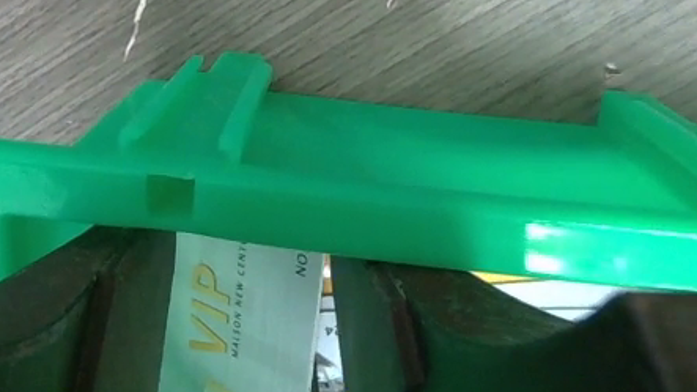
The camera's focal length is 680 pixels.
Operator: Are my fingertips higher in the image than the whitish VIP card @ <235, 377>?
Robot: yes
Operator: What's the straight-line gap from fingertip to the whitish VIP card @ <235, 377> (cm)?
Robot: ~5.2 centimetres
